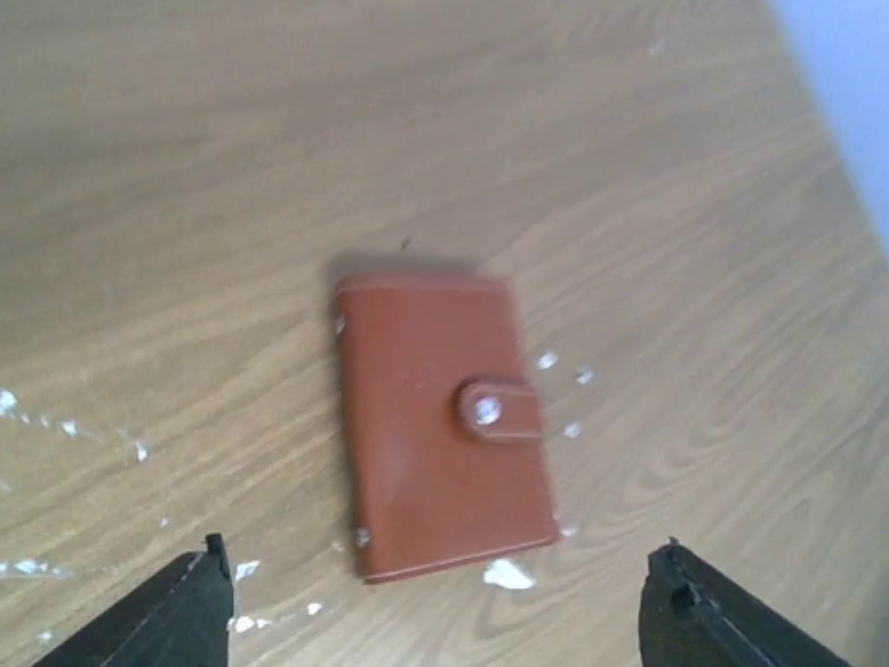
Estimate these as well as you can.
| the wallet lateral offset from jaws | Right 0.4cm |
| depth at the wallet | 26.4cm |
